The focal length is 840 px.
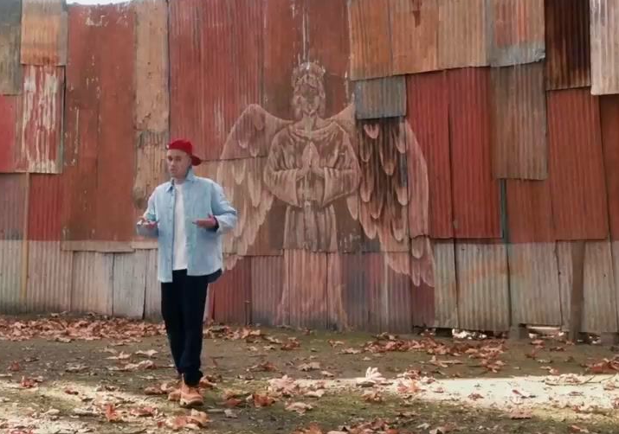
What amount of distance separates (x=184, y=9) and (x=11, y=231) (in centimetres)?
394

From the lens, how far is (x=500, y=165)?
923 centimetres

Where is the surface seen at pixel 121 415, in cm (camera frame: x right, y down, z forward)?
(-126, 133, 556)

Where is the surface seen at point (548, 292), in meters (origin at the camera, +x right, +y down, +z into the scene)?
(2.55, 0.81, 9.02)

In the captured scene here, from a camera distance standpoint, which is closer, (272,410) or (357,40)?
(272,410)

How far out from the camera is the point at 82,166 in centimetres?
1154

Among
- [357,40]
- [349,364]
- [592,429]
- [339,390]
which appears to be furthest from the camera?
[357,40]

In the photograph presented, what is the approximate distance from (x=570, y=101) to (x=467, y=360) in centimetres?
297

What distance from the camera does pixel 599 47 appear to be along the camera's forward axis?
340 inches

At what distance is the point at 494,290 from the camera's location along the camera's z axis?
366 inches

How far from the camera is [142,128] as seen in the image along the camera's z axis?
37.3 ft

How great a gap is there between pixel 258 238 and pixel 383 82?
2497 millimetres

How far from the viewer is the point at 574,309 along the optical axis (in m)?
8.86

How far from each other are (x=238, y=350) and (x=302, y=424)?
3494mm

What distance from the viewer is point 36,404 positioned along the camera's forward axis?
19.6 feet

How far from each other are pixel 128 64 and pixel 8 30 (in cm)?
182

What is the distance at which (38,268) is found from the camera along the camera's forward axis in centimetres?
1161

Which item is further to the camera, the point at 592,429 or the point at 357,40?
the point at 357,40

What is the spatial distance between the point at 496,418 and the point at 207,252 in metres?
2.32

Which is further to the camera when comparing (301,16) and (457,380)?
(301,16)

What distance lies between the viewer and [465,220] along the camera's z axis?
942 cm

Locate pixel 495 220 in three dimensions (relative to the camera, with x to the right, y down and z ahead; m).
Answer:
(2.04, 0.04, 9.26)

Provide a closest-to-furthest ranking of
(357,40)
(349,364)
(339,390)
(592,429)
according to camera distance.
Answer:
(592,429) < (339,390) < (349,364) < (357,40)
